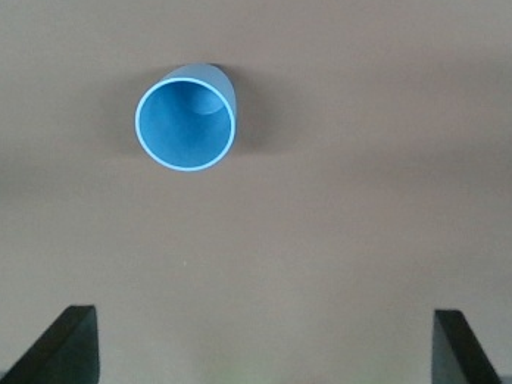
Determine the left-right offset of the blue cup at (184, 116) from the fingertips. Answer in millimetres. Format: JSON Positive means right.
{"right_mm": -102}

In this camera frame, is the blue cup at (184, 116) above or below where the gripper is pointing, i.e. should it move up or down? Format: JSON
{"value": "up"}

